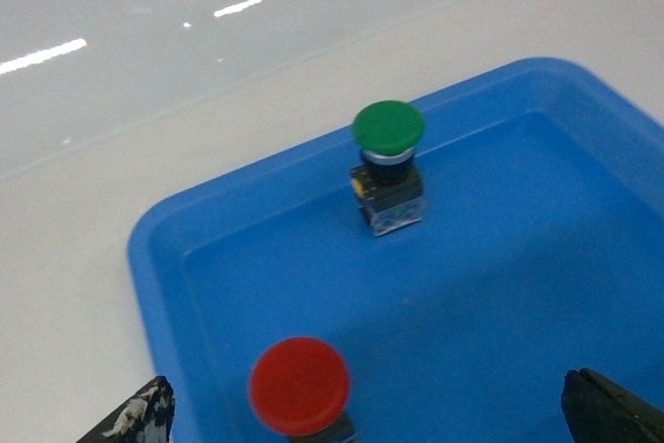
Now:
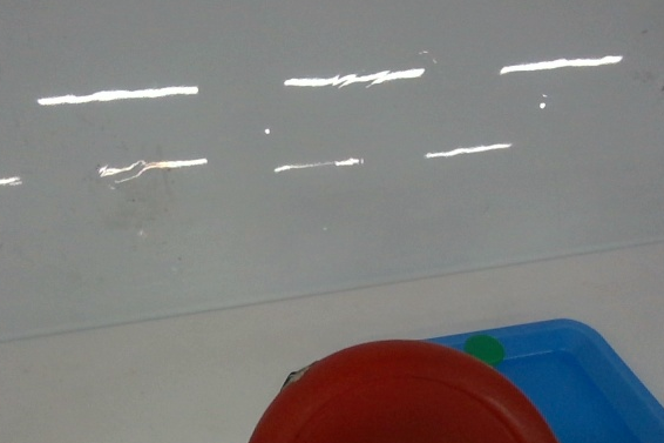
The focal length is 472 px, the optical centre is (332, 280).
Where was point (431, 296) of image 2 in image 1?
[323, 81]
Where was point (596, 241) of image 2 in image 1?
out of view
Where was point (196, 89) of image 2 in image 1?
out of view
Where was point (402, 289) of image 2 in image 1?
[279, 80]
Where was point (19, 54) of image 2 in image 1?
out of view
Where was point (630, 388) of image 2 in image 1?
[646, 140]
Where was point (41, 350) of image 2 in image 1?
out of view
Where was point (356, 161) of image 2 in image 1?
out of view
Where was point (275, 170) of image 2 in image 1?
out of view
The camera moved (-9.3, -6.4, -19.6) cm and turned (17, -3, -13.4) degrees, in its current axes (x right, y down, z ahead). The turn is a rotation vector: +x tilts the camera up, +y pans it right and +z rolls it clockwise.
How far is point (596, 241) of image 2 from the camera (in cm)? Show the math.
In image 1: out of view, so can't triangulate
Estimated depth ≈ 71.9 cm
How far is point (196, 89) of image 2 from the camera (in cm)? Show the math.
In image 1: out of view, so can't triangulate
Estimated depth ≈ 54.0 cm
